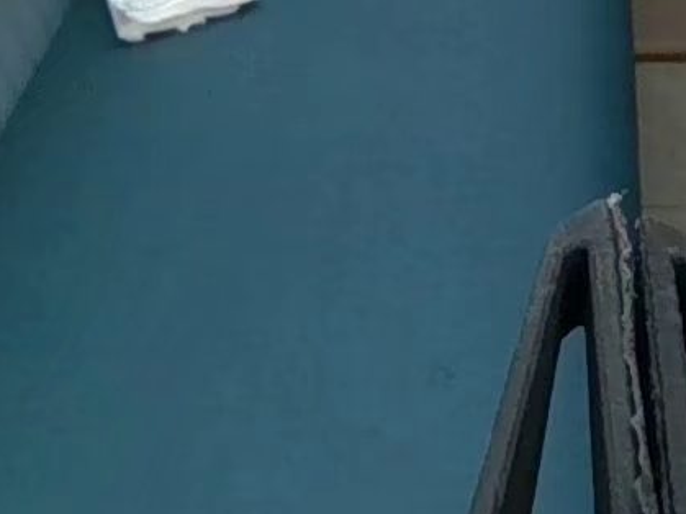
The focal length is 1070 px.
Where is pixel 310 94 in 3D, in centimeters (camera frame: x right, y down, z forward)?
(-2.2, -13.0, 87.6)

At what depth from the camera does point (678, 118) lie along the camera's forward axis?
1486 mm

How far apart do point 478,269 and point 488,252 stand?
0.052ft

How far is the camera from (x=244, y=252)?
0.761 metres

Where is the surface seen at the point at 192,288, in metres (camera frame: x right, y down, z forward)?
(-0.098, 0.022, 0.747)

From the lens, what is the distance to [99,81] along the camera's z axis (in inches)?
36.89

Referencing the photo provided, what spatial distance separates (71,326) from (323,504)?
0.766 ft

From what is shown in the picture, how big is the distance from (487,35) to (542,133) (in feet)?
0.453

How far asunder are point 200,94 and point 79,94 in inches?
4.09

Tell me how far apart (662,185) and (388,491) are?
36.12 inches

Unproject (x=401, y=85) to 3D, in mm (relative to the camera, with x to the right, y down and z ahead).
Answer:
(51, -137, 863)

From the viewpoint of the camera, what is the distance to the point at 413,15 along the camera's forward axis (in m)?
0.930

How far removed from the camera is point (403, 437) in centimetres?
63.0

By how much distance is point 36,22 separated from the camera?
975 millimetres

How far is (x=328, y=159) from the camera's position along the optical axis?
817 mm

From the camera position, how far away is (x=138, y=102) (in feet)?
2.971

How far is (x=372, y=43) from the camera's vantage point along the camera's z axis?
2.995 ft

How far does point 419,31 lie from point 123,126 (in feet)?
0.835
